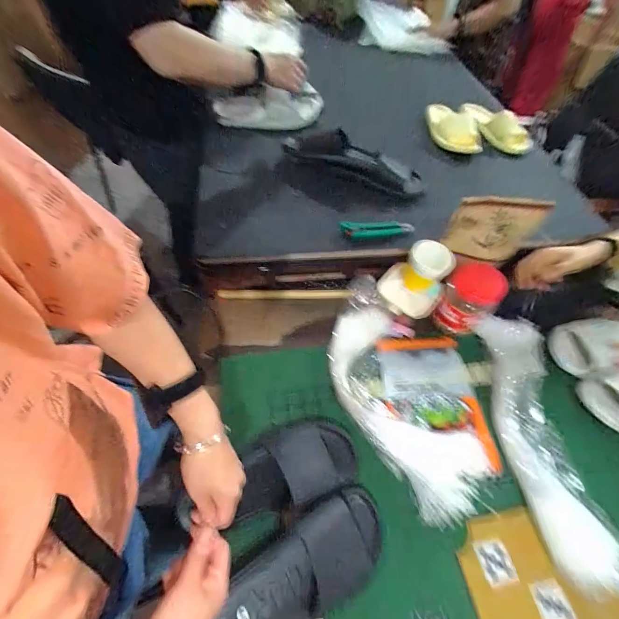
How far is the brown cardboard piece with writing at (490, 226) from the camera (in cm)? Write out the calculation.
Endpoints: (440, 241), (554, 203)
Actual span ~ 22.9 cm
Span in the image = sqrt((554 - 440)**2 + (241 - 203)**2) = 120 px
Focal length ~ 310 px
Depth = focal length * actual span / span in the image = 310 * 22.9 / 120 = 59.2 cm
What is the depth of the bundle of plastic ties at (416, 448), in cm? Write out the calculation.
Endpoints: (337, 319), (475, 512)
Actual span ~ 41.4 cm
Span in the image = sqrt((475 - 337)**2 + (512 - 319)**2) = 237 px
Depth = focal length * actual span / span in the image = 310 * 41.4 / 237 = 54.2 cm
